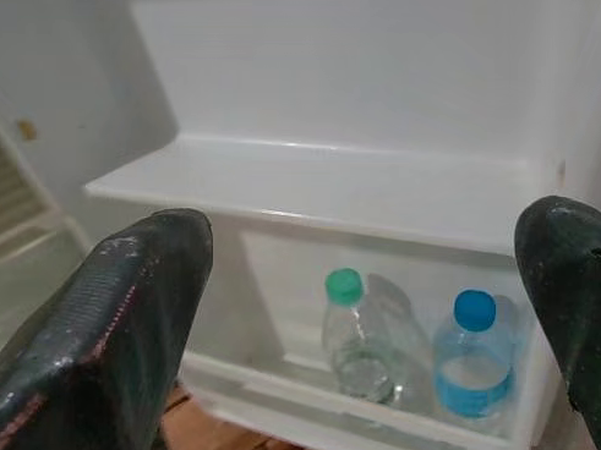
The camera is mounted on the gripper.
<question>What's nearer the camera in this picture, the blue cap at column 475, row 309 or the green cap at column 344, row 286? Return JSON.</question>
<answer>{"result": "blue cap"}</answer>
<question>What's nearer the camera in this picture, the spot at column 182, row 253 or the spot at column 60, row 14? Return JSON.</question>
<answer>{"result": "spot at column 182, row 253"}</answer>
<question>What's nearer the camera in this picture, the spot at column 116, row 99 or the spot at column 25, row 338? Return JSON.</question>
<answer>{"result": "spot at column 25, row 338"}</answer>
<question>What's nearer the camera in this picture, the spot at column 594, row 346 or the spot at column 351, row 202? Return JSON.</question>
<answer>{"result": "spot at column 594, row 346"}</answer>
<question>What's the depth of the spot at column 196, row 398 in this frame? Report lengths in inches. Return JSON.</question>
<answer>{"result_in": 22.1}</answer>
